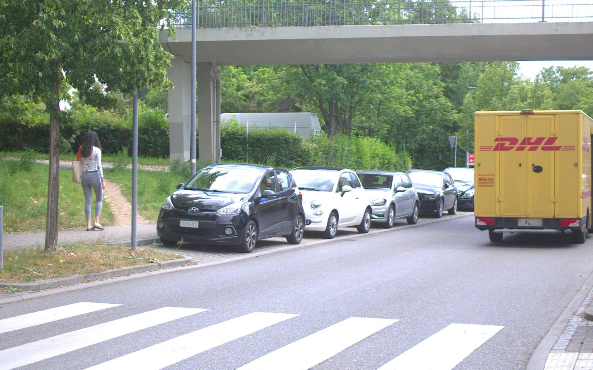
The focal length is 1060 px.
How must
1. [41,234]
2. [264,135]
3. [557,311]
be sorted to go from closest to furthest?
1. [557,311]
2. [41,234]
3. [264,135]

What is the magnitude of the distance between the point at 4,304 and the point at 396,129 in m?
46.1

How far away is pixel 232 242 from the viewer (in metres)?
17.5

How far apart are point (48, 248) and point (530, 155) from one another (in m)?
9.66

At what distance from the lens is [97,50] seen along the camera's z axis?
14370mm

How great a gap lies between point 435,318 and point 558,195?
10.6 meters

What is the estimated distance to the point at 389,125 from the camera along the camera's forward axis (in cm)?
5670

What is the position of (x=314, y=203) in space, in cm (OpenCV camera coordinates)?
(42, 46, 2201)

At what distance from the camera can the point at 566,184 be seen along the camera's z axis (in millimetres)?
20184

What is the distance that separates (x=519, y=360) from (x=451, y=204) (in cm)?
2571

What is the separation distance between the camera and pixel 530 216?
20401 mm

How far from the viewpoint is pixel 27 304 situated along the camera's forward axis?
36.5 feet

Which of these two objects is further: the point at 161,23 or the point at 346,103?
the point at 346,103

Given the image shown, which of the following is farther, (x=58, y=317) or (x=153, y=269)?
(x=153, y=269)

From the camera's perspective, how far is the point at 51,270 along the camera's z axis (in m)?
12.8

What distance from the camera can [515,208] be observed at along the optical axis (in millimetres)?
20532

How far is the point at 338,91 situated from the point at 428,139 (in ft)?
65.5

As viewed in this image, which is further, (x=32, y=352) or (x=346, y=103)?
(x=346, y=103)

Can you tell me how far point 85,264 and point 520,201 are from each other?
9.89m

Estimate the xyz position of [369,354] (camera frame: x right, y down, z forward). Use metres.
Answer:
(0.59, 1.34, 8.26)

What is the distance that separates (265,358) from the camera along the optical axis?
8.09 meters

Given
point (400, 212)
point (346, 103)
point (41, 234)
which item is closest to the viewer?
point (41, 234)

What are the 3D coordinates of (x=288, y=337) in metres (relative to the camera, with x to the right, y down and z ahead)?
(-0.05, 1.33, 9.09)
